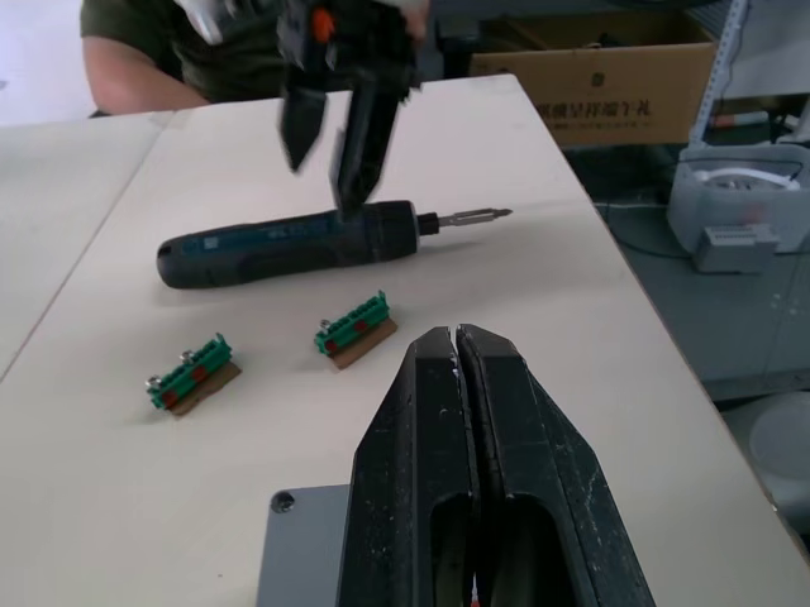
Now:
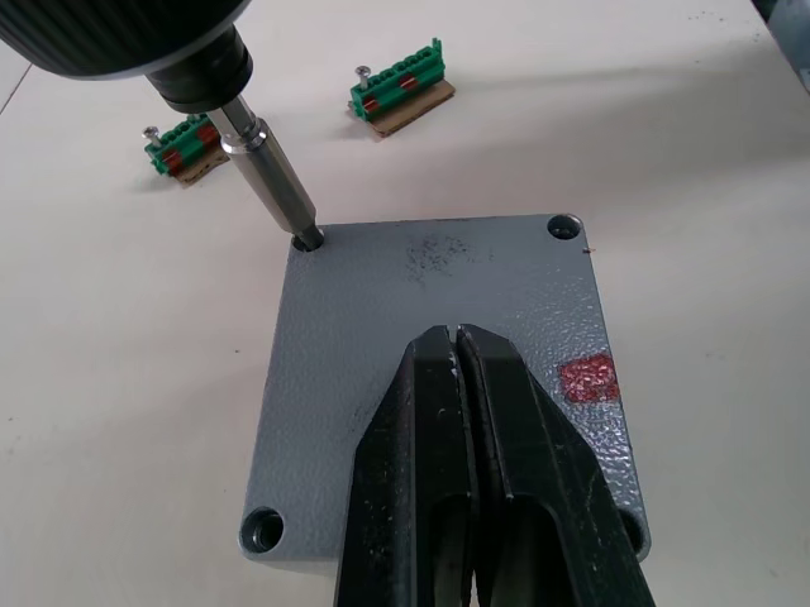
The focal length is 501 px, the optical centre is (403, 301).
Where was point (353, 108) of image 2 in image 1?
[317, 346]
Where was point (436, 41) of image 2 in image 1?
[380, 292]
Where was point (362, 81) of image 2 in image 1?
[324, 329]
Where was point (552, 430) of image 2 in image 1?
on the gripper
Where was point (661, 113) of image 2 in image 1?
[555, 341]
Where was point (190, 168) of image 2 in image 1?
[183, 403]
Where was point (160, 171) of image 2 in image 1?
[157, 406]
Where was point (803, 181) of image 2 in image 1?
[661, 397]
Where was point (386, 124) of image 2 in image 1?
[344, 359]
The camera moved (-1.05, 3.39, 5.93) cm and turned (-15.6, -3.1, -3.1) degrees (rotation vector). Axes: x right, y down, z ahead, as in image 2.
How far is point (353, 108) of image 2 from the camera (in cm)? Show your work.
In image 1: (317, 346)
Lens distortion: small
Without the rotation = (317, 346) rotated by (15.6, 3.1, 3.1) degrees = (345, 205)
Disparity in y = 205 − 108 = 97 px
Pixels from centre = 205 − 301 = -96 px
Depth = (focal length × move down − pixels from centre × move ahead) ÷ disparity = (501 × 3.39 − (-96) × 5.93) ÷ 97 = (1698.39 − (-569.28)) ÷ 97 = 2267.67 ÷ 97 = 23.4 cm
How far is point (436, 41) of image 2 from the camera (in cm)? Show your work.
In image 1: (380, 292)
Lens distortion: small
Without the rotation = (380, 292) rotated by (15.6, 3.1, 3.1) degrees = (411, 151)
Disparity in y = 151 − 41 = 110 px
Pixels from centre = 151 − 301 = -150 px
Depth = (focal length × move down − pixels from centre × move ahead) ÷ disparity = (501 × 3.39 − (-150) × 5.93) ÷ 110 = (1698.39 − (-889.5)) ÷ 110 = 2587.89 ÷ 110 = 23.5 cm
